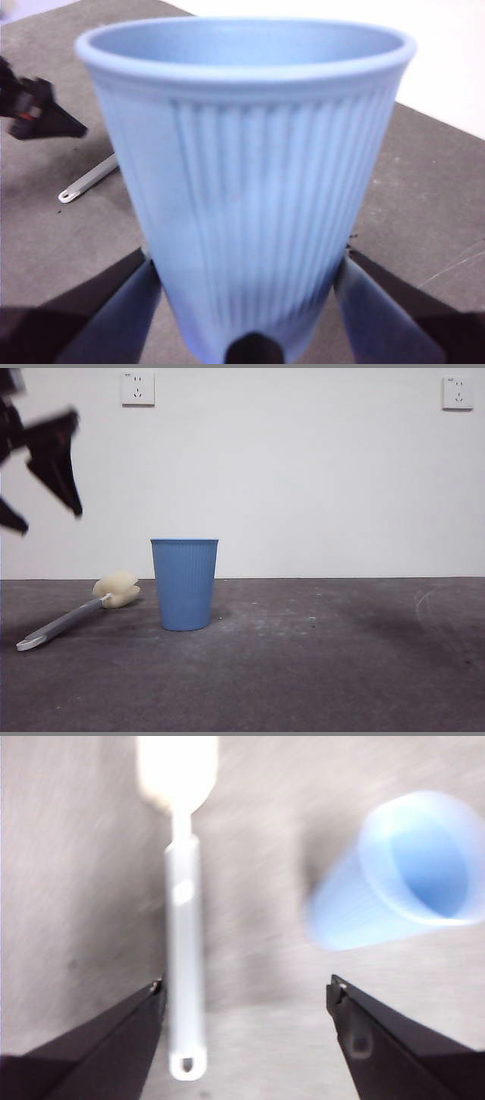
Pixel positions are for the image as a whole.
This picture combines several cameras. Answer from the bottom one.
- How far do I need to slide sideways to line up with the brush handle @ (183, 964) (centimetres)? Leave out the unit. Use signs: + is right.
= -4.4
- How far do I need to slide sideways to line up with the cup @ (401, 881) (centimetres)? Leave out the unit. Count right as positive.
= 11.8
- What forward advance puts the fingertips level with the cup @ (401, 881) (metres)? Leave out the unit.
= 0.143
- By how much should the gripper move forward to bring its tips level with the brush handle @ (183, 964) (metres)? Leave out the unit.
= 0.094
